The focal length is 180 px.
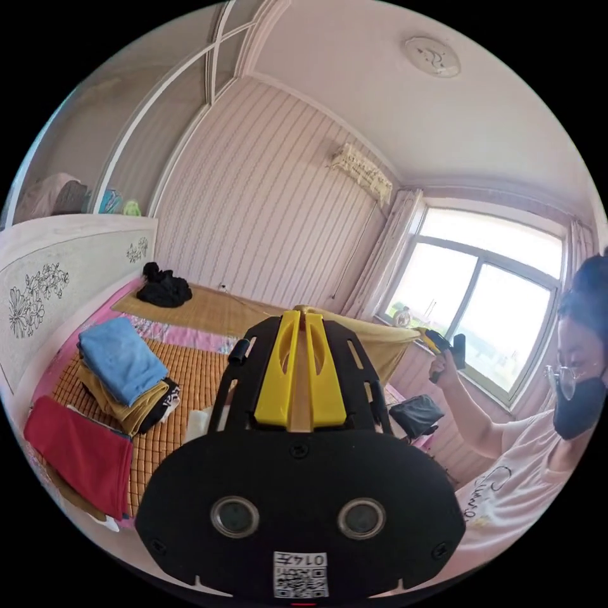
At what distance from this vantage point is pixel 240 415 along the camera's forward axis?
59 millimetres

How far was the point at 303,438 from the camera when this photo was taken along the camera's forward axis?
49mm

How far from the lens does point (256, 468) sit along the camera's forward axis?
39 millimetres

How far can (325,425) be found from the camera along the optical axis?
0.060m

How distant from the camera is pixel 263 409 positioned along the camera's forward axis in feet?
0.205

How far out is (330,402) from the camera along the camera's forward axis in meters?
0.066

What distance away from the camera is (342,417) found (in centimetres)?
6.1

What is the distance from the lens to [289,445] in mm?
47

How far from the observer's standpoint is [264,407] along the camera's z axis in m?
0.063
